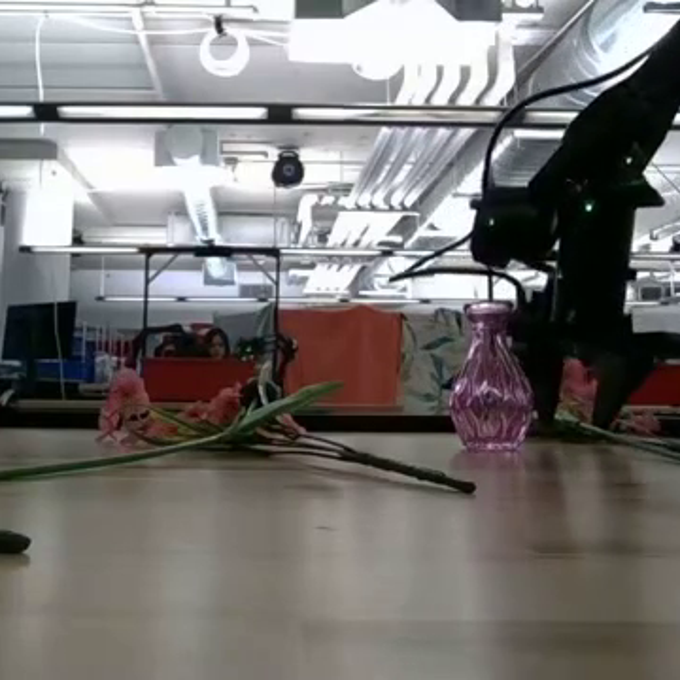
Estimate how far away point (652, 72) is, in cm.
50.2
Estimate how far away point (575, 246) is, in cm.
52.3
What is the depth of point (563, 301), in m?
0.527
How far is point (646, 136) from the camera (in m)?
0.509
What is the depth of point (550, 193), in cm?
56.0
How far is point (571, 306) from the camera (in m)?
0.520
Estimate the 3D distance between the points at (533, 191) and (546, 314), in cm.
11.5
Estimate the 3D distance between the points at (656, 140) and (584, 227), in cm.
9.8
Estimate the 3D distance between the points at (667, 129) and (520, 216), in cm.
13.4
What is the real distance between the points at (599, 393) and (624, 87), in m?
0.259
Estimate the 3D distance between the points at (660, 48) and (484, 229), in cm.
19.2
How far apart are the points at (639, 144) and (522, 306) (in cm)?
16.3
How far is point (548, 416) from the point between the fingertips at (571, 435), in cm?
3.2
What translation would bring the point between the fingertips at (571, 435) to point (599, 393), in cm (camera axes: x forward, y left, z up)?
0.8, -2.9, 3.5
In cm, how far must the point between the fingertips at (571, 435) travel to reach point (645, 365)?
8.2
